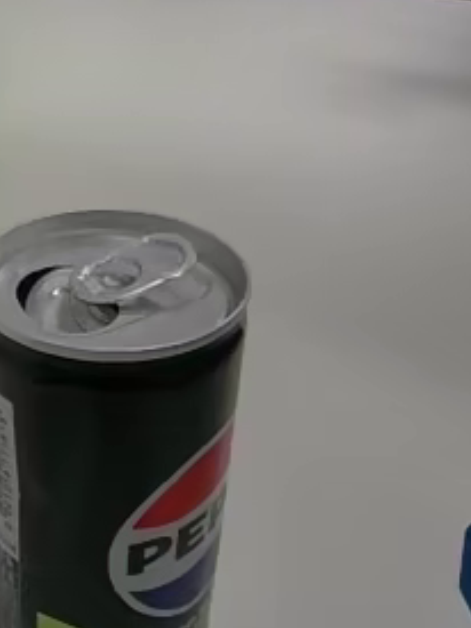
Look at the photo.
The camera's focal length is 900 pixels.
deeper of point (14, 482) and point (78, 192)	point (78, 192)
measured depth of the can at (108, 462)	6.2 in
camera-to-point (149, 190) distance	17.2 in
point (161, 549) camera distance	6.8 in
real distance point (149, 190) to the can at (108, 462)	11.6 in
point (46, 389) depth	5.9 in
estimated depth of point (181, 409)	6.1 in
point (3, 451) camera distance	6.4 in
